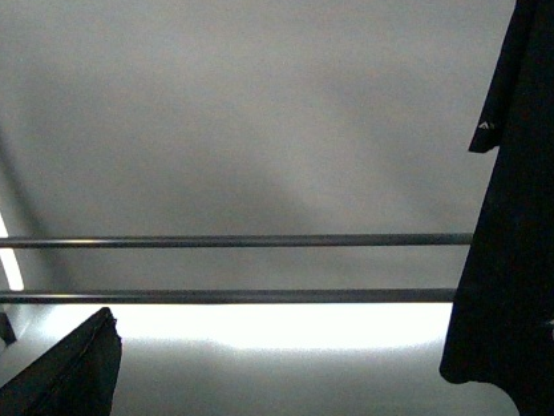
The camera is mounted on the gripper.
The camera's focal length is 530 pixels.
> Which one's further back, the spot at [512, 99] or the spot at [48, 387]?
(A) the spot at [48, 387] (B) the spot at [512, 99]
B
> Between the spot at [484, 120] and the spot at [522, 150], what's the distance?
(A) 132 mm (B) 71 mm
B
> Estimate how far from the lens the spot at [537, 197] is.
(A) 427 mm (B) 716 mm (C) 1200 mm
B
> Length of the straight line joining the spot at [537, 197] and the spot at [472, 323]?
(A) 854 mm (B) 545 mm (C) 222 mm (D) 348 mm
C
